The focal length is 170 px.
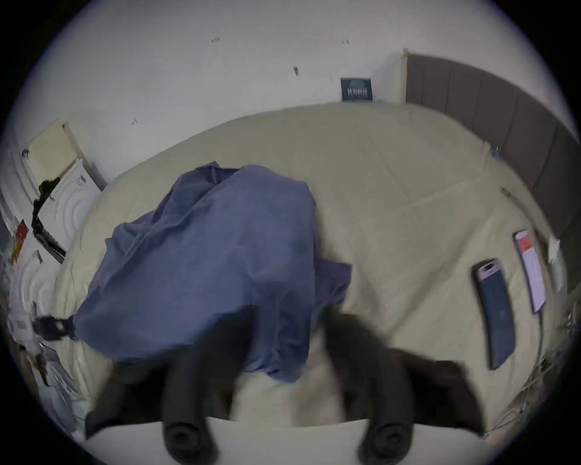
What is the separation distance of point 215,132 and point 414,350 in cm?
89.2

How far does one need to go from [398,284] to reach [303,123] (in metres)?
0.51

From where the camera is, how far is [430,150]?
281 mm

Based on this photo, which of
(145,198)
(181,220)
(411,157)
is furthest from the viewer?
(145,198)

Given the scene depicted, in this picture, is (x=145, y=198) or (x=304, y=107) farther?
(x=304, y=107)

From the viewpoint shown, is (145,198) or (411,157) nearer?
(411,157)

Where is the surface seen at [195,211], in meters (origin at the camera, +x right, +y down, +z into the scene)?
(-0.140, -0.032, 0.227)

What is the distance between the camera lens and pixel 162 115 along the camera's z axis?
2.086ft

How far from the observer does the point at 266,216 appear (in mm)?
176

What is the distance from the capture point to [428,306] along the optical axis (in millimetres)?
134

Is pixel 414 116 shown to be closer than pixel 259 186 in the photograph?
No

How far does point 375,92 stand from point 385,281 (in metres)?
1.03

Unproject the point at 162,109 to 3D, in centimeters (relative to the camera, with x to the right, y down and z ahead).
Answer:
(-71.3, -68.8, 60.8)

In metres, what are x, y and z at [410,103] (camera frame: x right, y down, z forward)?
(0.612, -0.664, 0.569)

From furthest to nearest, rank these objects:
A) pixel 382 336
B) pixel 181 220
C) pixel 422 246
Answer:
pixel 181 220 → pixel 422 246 → pixel 382 336

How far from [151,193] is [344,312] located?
0.54 metres

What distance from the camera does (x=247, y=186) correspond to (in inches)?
8.23

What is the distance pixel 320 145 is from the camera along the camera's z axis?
34.5cm

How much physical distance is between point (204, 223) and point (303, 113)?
580mm

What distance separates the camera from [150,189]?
39.9cm

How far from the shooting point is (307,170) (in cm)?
29.1

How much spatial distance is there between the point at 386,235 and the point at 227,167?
0.34m

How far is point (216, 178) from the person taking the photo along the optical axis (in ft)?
0.93
